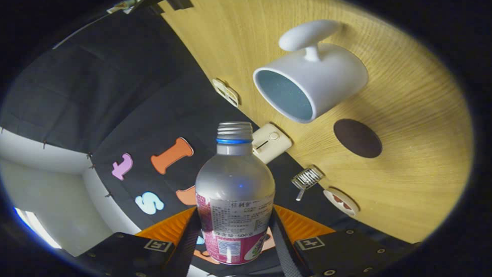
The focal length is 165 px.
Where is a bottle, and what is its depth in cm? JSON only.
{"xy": [235, 189], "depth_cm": 10.3}
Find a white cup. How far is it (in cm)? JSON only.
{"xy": [310, 83], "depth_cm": 8.3}
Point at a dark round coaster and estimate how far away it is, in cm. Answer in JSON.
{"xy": [357, 138], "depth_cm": 19.1}
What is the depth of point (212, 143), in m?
0.918
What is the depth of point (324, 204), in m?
0.848
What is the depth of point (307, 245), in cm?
6.6
